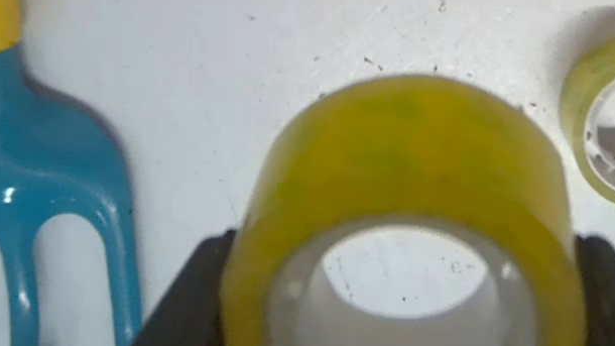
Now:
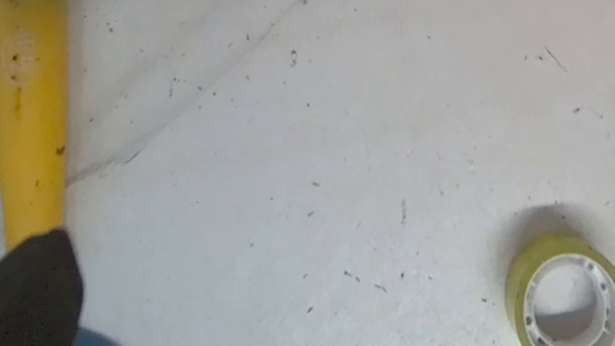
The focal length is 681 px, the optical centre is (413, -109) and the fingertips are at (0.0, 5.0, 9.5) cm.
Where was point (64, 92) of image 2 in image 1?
out of view
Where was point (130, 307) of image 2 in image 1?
[106, 72]
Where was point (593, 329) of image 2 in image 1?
out of view
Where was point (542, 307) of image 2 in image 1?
[606, 121]
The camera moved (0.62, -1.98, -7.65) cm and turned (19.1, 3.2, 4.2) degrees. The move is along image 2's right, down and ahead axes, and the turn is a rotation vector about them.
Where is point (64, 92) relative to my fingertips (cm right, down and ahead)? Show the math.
Same point in image 1: out of view, so can't triangulate
Depth: about 25.1 cm
Right of the camera: about -12.9 cm
Down from the camera: about 6.9 cm
Offset = (right, down, depth) - fingertips = (-12.9, 6.9, 25.1) - (0.0, 5.0, 9.5) = (-12.9, 1.9, 15.6) cm
Between the fingers? no
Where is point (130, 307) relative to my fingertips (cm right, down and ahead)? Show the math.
Same point in image 1: (106, 72)
Lens distortion: small
Corrected for the turn = (106, 72) rotated by (-19.1, -3.2, -4.2) degrees = (26, 391)
Shift in x = 26 - 130 = -104 px
Pixels from centre = 26 - 413 = -387 px
Depth = (focal length * move right - pixels from centre * move ahead) / shift = (681 * 0.62 - (-387) * (-7.65)) / (-104) = (422.22 - 2960.55) / (-104) = -2538.33 / (-104) = 24.4 cm
Right of the camera: about -10.1 cm
Down from the camera: about 14.0 cm
Offset = (right, down, depth) - fingertips = (-10.1, 14.0, 24.4) - (0.0, 5.0, 9.5) = (-10.1, 9.0, 14.9) cm
Between the fingers? no
